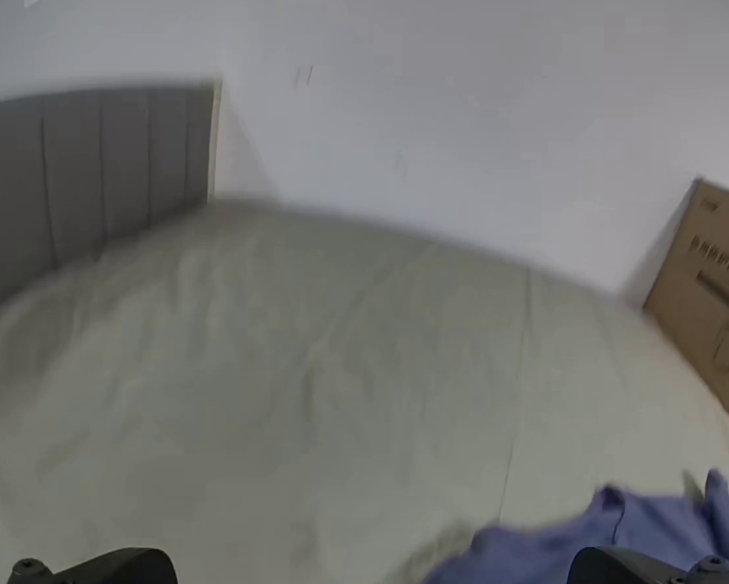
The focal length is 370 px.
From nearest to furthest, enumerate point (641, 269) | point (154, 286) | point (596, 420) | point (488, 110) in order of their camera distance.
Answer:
1. point (596, 420)
2. point (154, 286)
3. point (488, 110)
4. point (641, 269)

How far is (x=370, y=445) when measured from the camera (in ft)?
1.149

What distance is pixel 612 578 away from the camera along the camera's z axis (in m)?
0.054

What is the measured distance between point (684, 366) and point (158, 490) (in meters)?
1.093

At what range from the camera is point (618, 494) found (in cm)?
31.3

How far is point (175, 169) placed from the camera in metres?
0.895

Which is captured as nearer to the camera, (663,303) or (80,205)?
(80,205)

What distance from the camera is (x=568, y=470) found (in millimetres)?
355

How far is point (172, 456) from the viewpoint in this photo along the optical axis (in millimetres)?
292

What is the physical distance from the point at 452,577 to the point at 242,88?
1.248 meters

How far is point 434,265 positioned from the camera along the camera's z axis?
2.839 ft

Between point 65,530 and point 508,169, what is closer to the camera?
point 65,530

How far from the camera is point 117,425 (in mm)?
308

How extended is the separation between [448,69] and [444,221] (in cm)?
45.0

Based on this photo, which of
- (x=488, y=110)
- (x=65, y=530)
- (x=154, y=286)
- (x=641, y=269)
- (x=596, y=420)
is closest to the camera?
(x=65, y=530)

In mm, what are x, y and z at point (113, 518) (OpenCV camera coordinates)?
(-212, 173, 220)

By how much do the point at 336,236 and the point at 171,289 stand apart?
1.504ft

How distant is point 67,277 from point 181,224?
34.7 cm

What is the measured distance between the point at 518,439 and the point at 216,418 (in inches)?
13.46

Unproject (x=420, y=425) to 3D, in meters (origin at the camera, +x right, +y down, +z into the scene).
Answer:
(0.063, 0.146, 0.388)

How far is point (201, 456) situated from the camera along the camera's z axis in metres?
0.300

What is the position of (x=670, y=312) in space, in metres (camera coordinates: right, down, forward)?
(0.946, 0.011, 0.908)

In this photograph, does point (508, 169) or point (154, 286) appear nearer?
point (154, 286)
